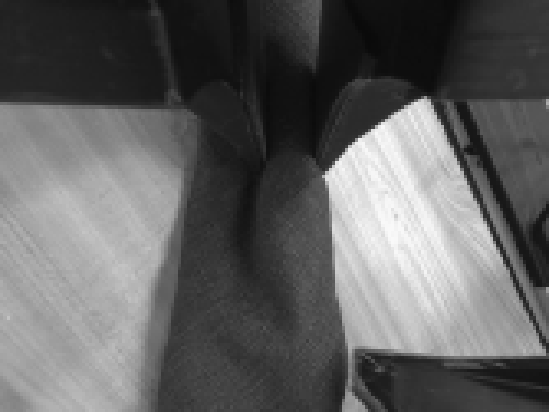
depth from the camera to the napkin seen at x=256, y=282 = 131 millimetres.
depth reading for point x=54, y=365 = 119 millimetres.
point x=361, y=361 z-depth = 108 millimetres.
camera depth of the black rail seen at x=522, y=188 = 295 millimetres.
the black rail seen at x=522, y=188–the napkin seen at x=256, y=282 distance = 271 millimetres.
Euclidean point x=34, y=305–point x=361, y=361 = 103 millimetres.
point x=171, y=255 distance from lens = 142 millimetres.
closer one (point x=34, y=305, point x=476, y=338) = Point x=34, y=305.
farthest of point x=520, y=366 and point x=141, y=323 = Point x=141, y=323.
